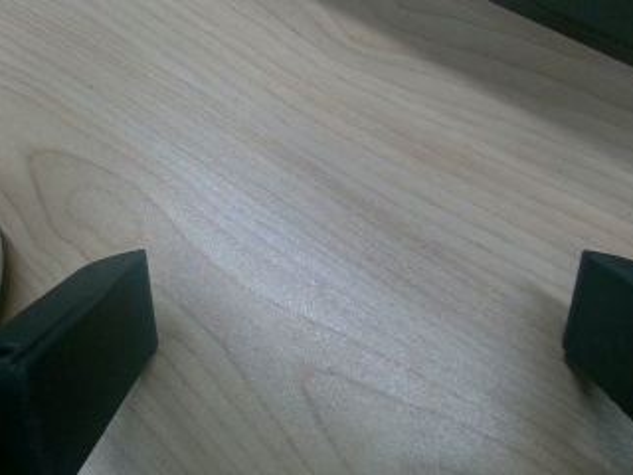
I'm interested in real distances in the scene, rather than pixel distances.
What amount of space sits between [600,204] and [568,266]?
0.020 m

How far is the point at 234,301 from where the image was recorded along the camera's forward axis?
0.304 ft

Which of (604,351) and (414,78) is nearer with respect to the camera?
(604,351)

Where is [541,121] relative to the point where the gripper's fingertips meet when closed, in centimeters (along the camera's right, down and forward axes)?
(5.0, -3.8, 0.2)

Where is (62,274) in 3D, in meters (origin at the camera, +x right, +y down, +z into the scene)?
(-0.057, 0.008, 0.097)

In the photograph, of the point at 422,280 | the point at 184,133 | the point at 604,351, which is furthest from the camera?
the point at 184,133

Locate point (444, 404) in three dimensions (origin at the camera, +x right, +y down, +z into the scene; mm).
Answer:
(25, 32, 82)

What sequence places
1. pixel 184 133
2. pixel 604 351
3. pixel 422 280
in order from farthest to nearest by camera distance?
pixel 184 133 > pixel 422 280 > pixel 604 351

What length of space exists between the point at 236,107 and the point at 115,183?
0.122 feet

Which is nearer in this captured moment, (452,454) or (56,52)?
(452,454)

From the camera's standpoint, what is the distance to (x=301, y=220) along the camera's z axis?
0.333 feet

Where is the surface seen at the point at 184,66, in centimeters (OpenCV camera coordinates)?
(-3.8, -5.0, 12.6)

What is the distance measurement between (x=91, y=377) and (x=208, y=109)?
0.078 meters

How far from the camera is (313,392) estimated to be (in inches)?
3.31

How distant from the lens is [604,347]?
7.1cm

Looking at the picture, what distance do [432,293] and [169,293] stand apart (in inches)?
2.24

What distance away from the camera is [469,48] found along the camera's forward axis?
0.127 m

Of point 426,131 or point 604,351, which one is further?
point 426,131

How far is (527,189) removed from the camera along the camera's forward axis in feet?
0.342

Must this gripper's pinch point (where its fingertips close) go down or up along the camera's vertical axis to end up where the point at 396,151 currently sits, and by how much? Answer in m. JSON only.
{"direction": "up", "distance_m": 0.029}

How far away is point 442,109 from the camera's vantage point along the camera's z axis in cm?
11.6

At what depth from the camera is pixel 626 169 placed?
106 millimetres

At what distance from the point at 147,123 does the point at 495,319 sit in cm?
9.9

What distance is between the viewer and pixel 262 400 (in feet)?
0.274

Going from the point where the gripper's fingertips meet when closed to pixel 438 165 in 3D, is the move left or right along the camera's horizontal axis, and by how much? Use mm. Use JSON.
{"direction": "right", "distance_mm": 20}

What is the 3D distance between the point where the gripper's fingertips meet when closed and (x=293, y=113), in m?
0.043

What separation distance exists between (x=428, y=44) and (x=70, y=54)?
4.23 inches
